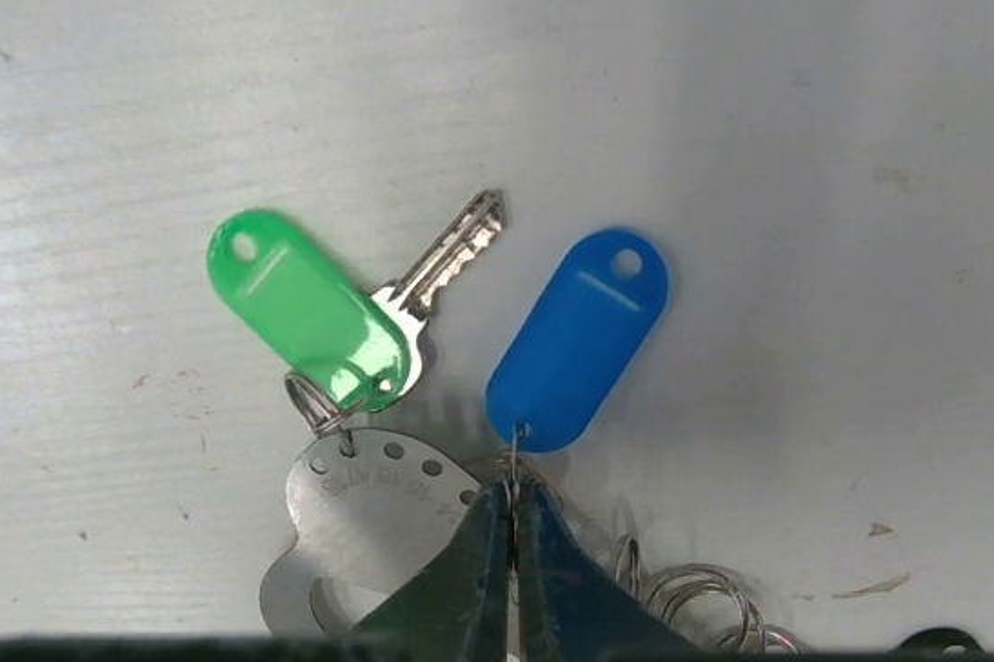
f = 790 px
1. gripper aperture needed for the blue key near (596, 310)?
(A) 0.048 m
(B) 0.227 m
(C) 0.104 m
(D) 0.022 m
(D) 0.022 m
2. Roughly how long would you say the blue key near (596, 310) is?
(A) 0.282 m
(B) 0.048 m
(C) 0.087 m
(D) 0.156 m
(B) 0.048 m
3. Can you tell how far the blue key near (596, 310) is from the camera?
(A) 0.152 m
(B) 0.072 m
(A) 0.152 m
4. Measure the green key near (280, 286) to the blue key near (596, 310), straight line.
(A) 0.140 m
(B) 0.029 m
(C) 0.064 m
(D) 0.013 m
(C) 0.064 m
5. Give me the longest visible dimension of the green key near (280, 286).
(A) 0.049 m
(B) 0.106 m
(A) 0.049 m
